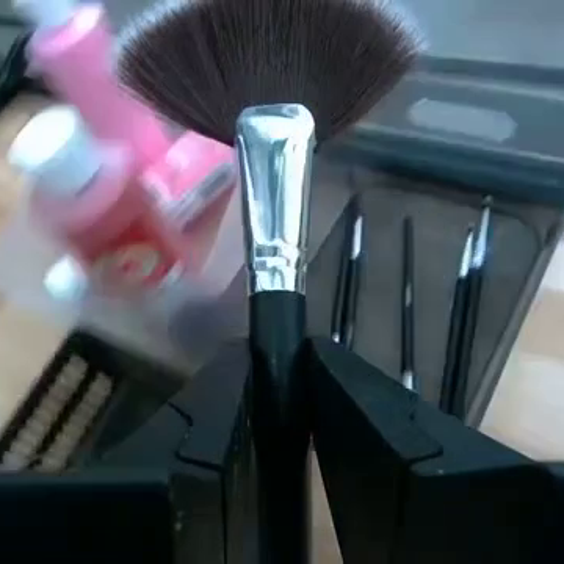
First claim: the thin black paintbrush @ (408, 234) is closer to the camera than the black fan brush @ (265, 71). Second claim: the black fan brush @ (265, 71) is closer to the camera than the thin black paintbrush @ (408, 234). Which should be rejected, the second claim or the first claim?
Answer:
the first claim
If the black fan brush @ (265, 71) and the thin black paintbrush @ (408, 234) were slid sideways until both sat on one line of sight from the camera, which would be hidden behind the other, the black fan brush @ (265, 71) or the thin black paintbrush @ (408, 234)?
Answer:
the thin black paintbrush
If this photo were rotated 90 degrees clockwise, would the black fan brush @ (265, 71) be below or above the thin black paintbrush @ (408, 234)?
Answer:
above
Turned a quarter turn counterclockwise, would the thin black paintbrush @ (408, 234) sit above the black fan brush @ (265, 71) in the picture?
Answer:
yes
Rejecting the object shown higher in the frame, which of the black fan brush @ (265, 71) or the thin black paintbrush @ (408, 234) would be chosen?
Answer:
the thin black paintbrush
